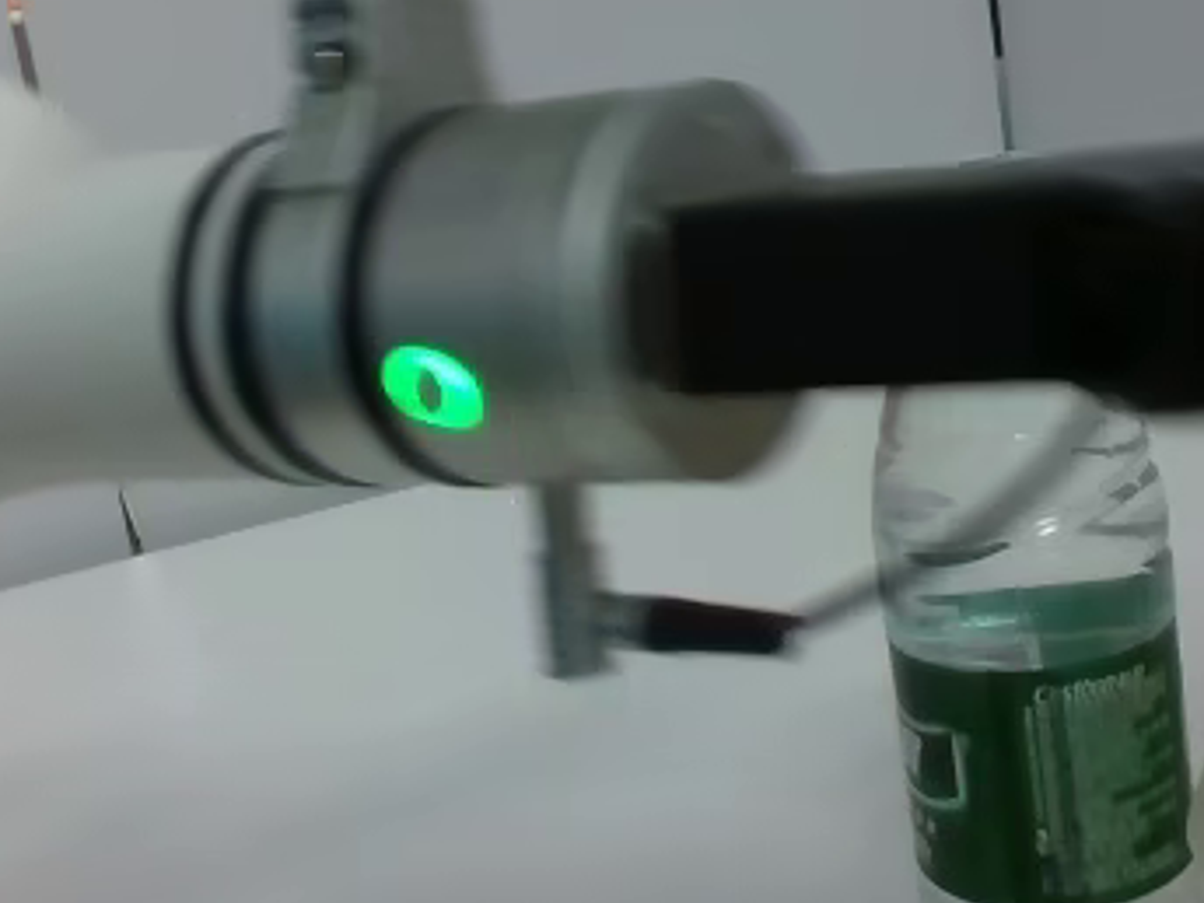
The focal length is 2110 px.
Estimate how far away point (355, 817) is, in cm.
58.5
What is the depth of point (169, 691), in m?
0.69
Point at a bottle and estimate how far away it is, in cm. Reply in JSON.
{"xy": [1030, 624], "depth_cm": 41.7}
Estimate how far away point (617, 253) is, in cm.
28.9
